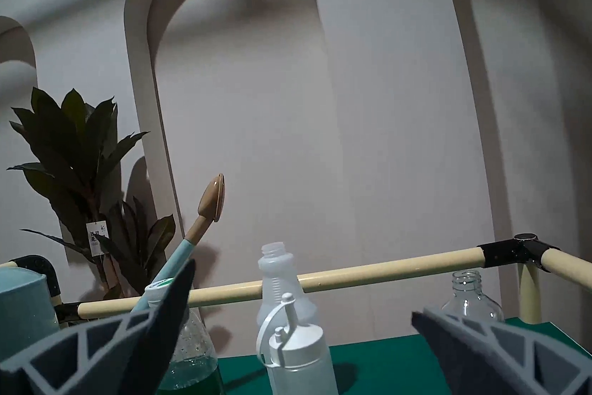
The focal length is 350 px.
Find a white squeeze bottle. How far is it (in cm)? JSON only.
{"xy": [297, 353], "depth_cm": 27.1}
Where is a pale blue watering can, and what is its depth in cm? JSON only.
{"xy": [7, 314], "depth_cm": 29.4}
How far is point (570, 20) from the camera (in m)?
1.32
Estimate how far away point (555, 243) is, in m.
1.42
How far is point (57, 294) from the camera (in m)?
0.56
